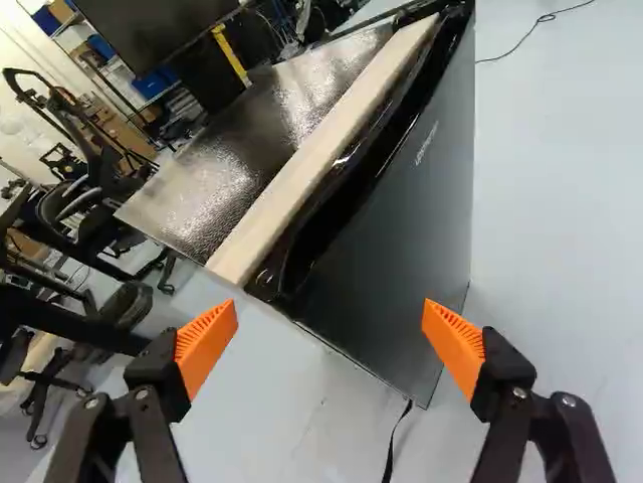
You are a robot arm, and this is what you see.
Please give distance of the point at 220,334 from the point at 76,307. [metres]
Roughly 2.774 m
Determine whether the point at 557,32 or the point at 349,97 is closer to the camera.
The point at 349,97
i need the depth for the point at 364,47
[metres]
Roughly 0.361 m
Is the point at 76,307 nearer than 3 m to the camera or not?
Yes
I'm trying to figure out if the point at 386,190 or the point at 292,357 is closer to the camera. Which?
The point at 386,190
